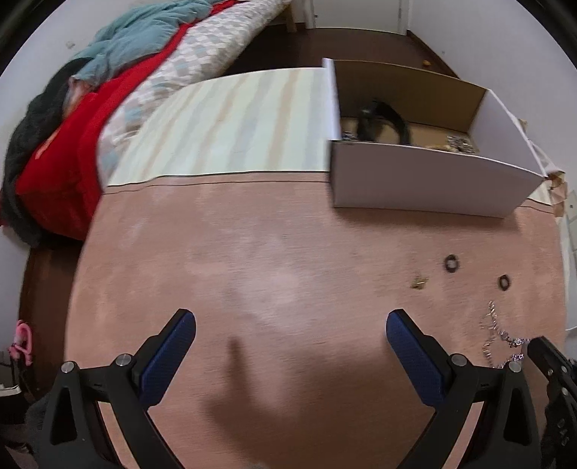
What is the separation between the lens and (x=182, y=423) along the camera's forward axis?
4.64 inches

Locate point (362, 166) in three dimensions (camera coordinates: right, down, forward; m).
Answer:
(0.043, -0.040, 0.127)

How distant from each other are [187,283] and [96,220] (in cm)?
17.5

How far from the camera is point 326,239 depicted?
16.6cm

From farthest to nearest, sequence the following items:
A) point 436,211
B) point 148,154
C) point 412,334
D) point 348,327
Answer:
point 148,154 → point 436,211 → point 348,327 → point 412,334

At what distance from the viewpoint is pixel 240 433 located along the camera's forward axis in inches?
4.49

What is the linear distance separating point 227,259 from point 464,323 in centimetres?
18.6

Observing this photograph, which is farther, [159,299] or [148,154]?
[148,154]

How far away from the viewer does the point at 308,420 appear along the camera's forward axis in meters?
0.115

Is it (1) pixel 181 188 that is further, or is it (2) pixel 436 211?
(1) pixel 181 188

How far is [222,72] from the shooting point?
1.501 feet

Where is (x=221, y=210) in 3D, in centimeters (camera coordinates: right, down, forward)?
(-5.7, -2.0, 18.9)

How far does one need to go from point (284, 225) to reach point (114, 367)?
0.475 feet

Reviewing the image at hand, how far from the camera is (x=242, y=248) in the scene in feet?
0.565

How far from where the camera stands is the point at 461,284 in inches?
5.35

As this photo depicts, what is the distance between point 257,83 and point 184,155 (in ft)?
0.495

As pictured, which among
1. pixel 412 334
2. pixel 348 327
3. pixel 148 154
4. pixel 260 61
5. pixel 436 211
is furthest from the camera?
pixel 260 61

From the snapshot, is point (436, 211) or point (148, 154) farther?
point (148, 154)

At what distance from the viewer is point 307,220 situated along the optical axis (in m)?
0.174

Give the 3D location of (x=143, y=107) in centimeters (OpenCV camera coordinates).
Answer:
(-24.0, -21.4, 28.8)

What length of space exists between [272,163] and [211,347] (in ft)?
0.528

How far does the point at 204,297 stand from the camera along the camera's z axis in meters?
0.160

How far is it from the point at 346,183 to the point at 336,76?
0.116m
